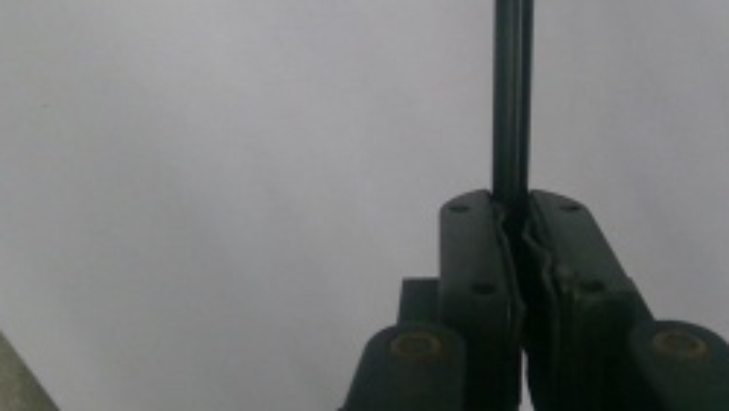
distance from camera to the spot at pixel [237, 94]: 20 cm
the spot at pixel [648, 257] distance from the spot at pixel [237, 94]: 14 cm
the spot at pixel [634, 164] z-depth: 19 cm
